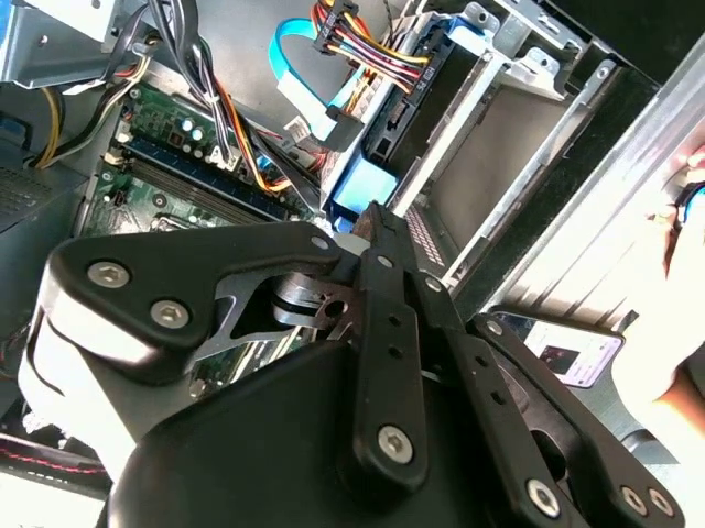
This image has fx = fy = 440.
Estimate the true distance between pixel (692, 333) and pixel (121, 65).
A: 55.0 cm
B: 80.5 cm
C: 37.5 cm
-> A
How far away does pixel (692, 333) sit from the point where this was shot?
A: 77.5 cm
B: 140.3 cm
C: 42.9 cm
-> C
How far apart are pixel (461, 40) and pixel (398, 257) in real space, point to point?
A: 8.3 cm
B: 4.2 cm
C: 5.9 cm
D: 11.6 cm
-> D
